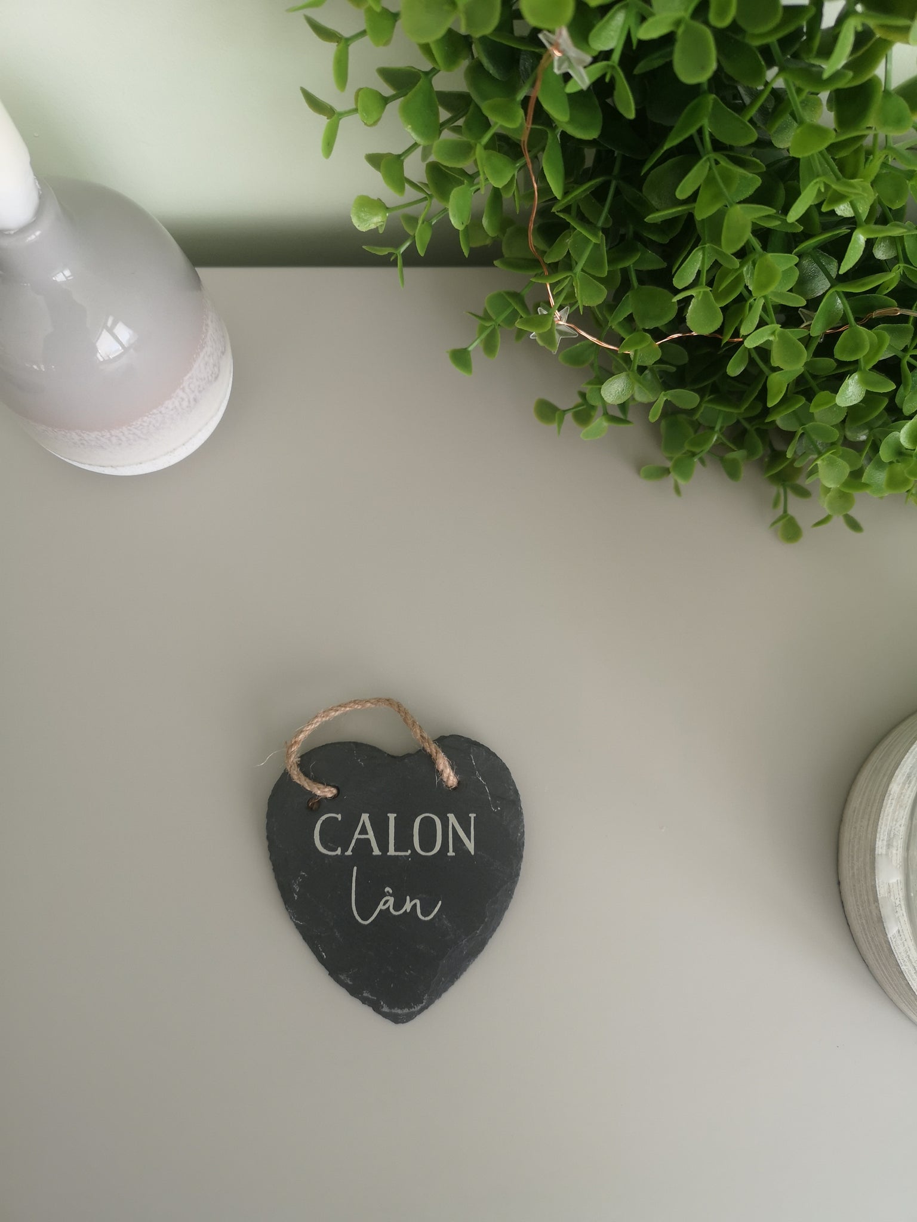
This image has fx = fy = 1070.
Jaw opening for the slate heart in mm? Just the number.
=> 96
